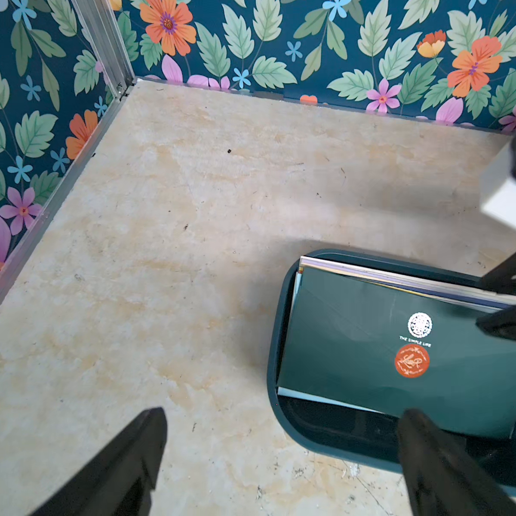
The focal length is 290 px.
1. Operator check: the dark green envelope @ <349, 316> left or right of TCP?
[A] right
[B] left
A
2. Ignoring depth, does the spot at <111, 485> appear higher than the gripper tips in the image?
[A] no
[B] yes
A
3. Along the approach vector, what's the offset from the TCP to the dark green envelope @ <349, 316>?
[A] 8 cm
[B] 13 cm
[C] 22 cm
B
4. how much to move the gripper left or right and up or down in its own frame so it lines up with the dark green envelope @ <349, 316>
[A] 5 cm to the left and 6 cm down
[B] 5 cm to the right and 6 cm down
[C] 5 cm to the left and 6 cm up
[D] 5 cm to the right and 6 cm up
B
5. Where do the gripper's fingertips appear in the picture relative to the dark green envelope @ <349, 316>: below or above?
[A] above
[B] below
B
